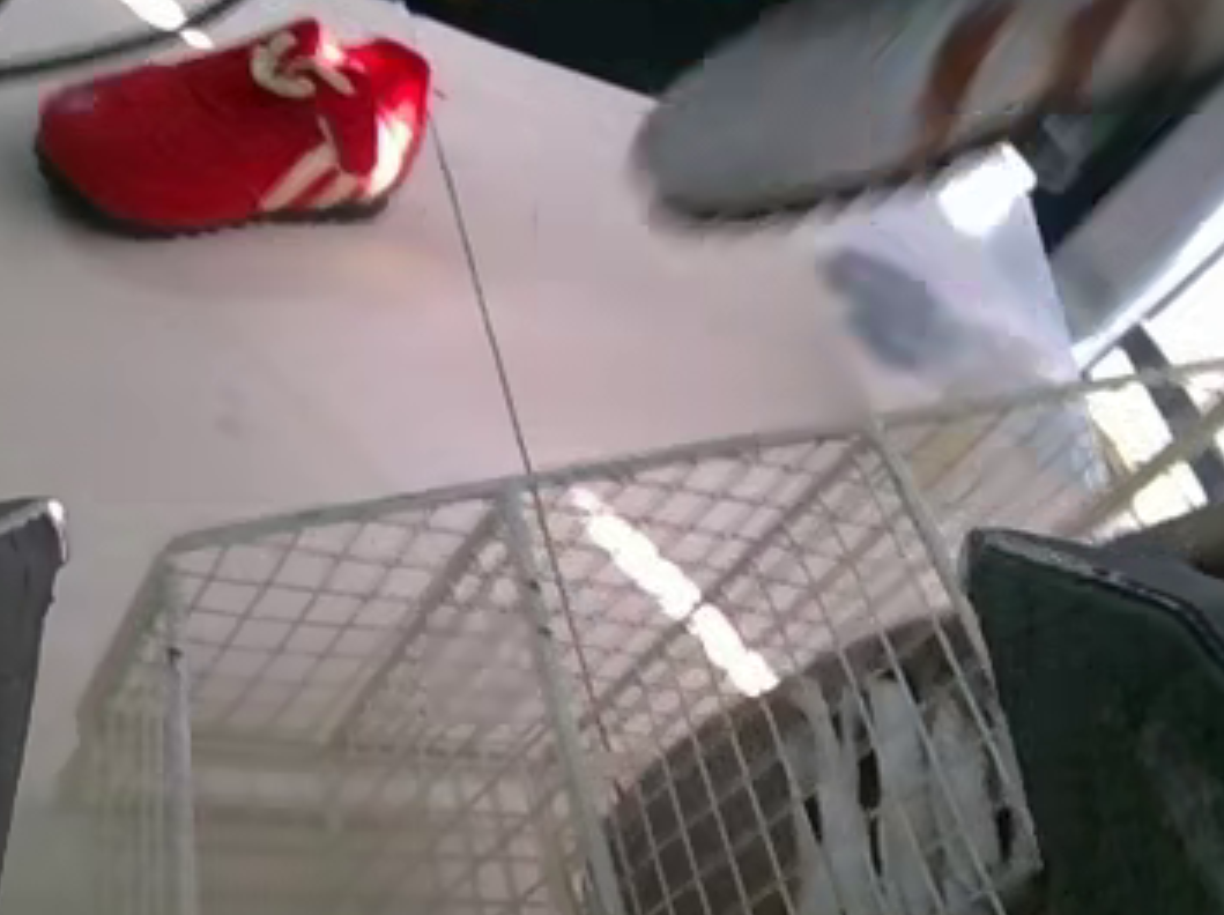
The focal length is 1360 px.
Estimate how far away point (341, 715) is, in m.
0.400
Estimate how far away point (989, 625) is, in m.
0.097
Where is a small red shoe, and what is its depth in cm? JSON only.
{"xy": [292, 123], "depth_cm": 50.3}
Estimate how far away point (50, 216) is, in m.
0.483
